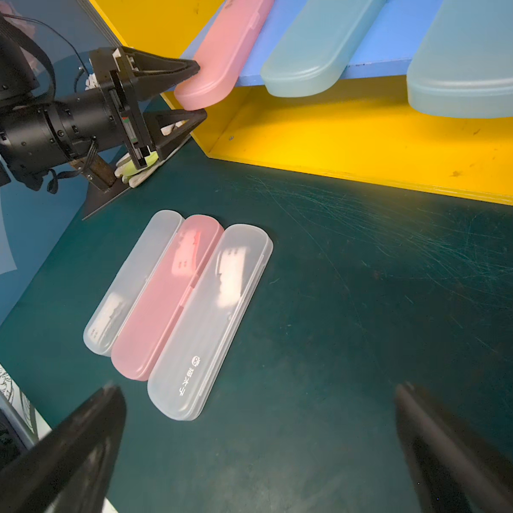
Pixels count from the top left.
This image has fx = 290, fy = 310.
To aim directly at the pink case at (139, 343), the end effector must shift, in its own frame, down.
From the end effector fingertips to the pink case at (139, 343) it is 0.32 metres.
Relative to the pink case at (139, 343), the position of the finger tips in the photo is lower.
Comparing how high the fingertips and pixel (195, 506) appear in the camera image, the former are higher.
